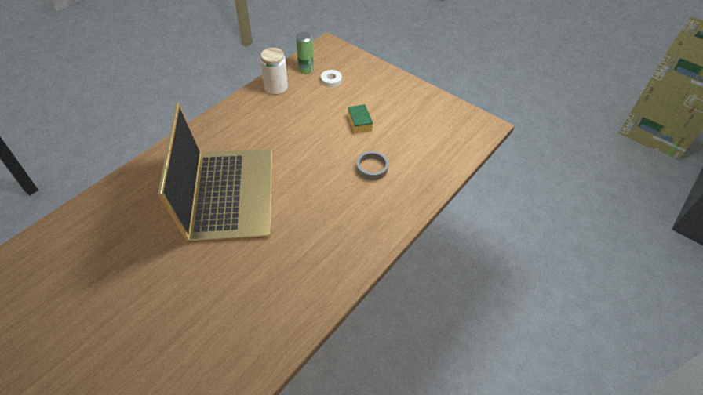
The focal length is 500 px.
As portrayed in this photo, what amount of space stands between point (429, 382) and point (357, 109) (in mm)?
1106

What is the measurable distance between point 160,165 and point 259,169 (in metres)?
0.287

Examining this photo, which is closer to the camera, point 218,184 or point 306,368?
point 218,184

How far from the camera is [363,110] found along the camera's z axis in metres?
1.559

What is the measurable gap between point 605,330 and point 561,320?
18.0 cm

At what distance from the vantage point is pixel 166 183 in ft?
3.810

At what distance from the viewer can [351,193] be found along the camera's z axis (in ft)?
4.580

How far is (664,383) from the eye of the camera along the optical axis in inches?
61.67

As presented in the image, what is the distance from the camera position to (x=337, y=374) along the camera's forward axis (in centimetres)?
196.4

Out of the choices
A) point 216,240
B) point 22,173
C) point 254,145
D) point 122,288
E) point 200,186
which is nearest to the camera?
point 122,288

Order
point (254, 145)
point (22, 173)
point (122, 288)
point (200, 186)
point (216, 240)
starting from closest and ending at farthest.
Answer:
point (122, 288) → point (216, 240) → point (200, 186) → point (254, 145) → point (22, 173)

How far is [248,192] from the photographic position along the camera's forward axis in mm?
1373

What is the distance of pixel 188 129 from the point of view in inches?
53.98

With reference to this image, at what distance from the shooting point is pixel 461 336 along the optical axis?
81.69 inches

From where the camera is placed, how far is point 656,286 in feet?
7.375

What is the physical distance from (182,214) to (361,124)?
1.930 feet

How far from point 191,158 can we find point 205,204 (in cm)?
13.4

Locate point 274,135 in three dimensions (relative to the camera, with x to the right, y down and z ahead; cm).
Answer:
(-23.5, -18.7, 153.0)

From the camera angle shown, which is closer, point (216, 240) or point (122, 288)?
point (122, 288)

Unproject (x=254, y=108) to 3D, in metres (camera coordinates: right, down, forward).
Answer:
(-0.309, -0.284, 1.606)

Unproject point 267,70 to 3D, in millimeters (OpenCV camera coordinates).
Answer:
(-264, -399, 1573)

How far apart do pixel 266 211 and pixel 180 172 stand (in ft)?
0.783

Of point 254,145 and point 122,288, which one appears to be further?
point 254,145
